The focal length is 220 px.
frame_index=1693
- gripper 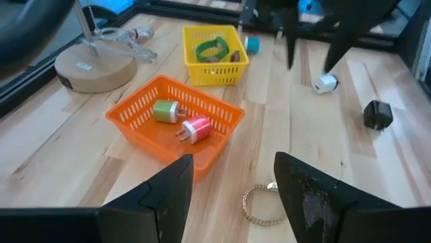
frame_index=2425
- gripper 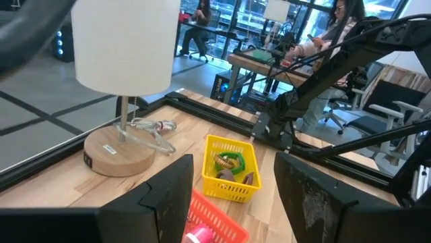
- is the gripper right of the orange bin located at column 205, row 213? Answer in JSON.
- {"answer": true}
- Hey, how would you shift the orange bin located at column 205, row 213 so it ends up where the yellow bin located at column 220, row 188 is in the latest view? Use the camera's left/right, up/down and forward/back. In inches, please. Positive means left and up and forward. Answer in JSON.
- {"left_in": -1.0, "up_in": 0.7, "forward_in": 2.7}
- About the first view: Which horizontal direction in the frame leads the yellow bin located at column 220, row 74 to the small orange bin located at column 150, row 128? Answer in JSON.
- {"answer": "left"}
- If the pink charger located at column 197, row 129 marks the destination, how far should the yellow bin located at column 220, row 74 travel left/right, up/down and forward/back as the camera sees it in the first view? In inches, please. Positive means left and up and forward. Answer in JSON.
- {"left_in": 1.4, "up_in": -3.9, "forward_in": -3.7}
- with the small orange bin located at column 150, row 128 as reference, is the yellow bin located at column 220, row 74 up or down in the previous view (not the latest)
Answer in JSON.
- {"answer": "up"}
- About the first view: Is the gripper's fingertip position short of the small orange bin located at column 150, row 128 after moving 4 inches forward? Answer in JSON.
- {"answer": true}
